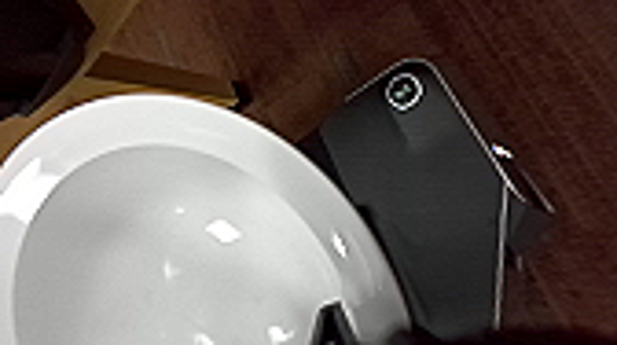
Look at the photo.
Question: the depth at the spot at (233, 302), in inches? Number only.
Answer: 6.6

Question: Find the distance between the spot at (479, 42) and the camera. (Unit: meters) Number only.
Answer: 0.701

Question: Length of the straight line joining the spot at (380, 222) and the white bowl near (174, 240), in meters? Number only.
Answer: 0.417

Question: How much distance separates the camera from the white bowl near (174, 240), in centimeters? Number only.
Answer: 17.4

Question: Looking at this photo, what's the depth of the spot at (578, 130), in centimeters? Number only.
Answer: 62.0

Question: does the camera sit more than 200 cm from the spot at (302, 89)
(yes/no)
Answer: No

